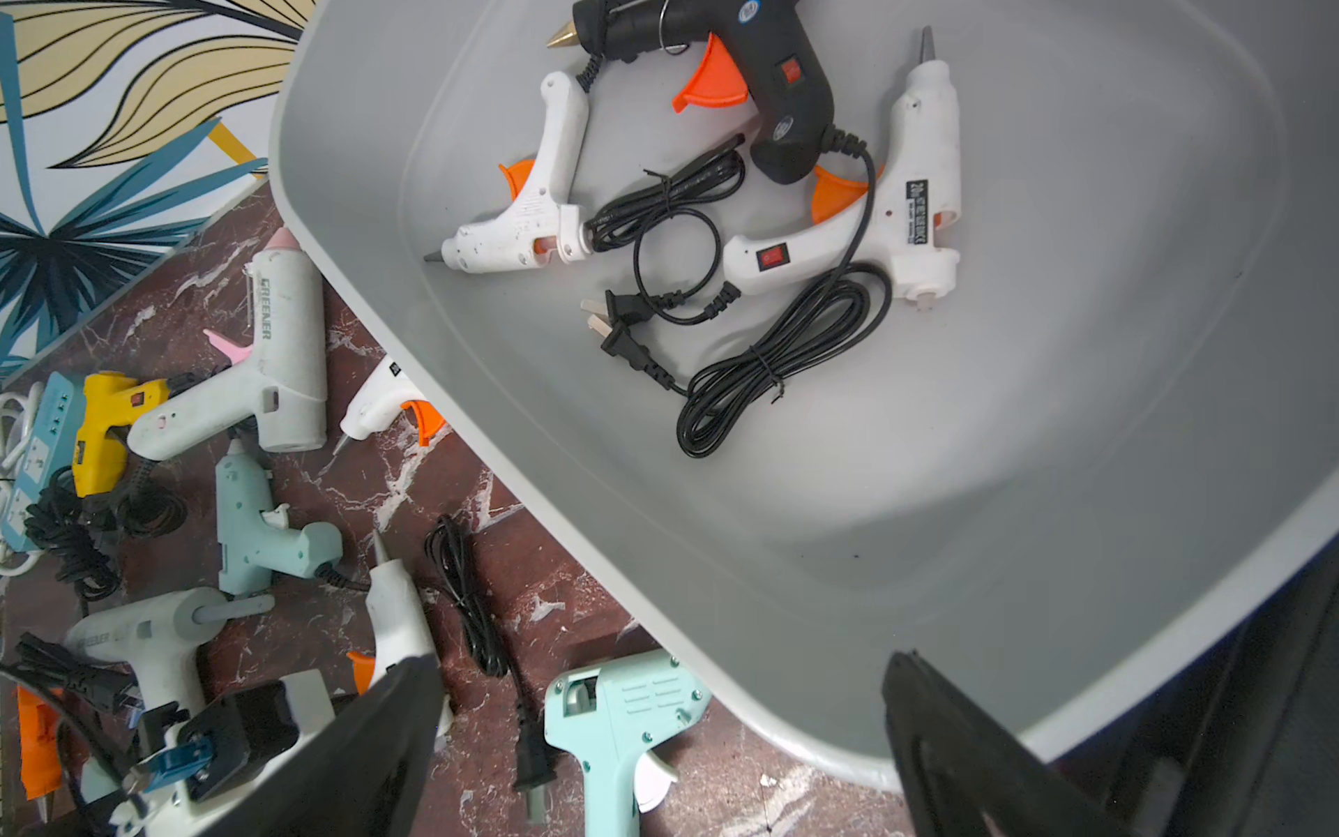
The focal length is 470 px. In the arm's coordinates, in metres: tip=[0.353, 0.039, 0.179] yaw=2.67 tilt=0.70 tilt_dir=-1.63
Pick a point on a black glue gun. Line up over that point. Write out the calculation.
Black glue gun: pixel (768, 79)
Spot straight below the gripper: (757, 571)
Error right in the image ≈ 0.016 m
Error up in the image ≈ 0.224 m
Image right, in the arm's axes = (cos(yaw), sin(yaw)) = (cos(2.67), sin(2.67)) = (-0.891, 0.454)
Image up, in the arm's axes = (-sin(yaw), cos(yaw)) = (-0.454, -0.891)
Move = error right · image right + error up · image up = 0.016 · (-0.891, 0.454) + 0.224 · (-0.454, -0.891) = (-0.116, -0.192) m
Target = tip + move = (0.353, 0.039) + (-0.116, -0.192) = (0.237, -0.153) m
Length of the move = √((-0.116)² + (-0.192)²) = 0.224 m
Lined up before moving (within 0.02 m)? 0.224 ≥ 0.02, so no
